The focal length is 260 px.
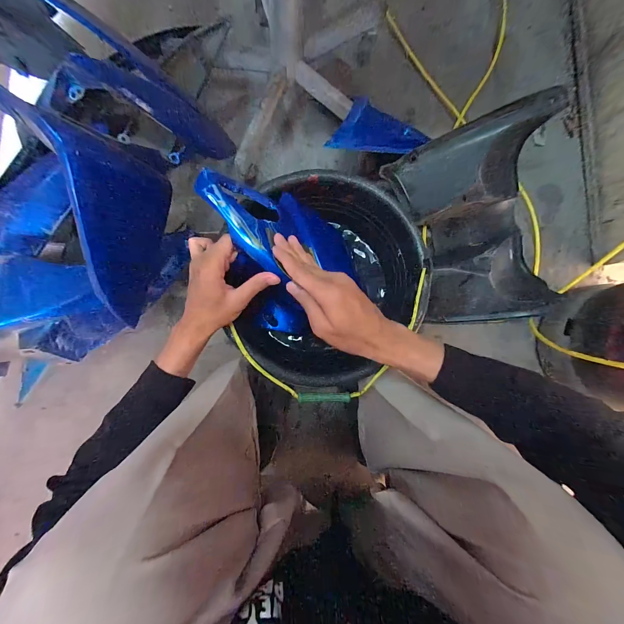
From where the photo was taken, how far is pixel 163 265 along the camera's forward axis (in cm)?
52.3

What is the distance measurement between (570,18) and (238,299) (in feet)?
4.010

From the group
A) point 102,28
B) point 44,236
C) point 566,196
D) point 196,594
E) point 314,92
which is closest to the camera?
point 196,594

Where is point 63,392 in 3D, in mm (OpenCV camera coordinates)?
(-598, 194, 634)

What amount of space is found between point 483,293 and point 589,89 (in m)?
0.662

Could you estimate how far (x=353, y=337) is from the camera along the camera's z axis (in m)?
0.284

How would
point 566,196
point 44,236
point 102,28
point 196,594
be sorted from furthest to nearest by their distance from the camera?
point 566,196 > point 44,236 > point 102,28 > point 196,594

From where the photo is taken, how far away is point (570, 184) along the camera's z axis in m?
0.717

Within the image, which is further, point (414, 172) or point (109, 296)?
point (414, 172)

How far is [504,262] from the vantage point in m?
0.621

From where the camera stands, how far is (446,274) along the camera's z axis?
2.075ft

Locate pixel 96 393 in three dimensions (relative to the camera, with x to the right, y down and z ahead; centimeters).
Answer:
(-55.1, 20.9, 67.2)

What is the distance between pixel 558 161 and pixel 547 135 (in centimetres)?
7.9

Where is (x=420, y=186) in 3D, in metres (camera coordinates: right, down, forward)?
(0.240, -0.278, 0.582)

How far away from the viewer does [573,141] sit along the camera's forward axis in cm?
71.2

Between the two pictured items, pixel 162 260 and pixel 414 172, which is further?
pixel 414 172

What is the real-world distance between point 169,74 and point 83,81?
0.242 metres

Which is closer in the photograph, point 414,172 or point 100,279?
point 100,279

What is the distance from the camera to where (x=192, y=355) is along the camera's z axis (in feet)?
1.109

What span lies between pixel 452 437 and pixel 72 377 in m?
0.808

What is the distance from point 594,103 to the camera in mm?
694

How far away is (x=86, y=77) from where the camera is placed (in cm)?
34.0

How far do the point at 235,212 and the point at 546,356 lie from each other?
0.773m
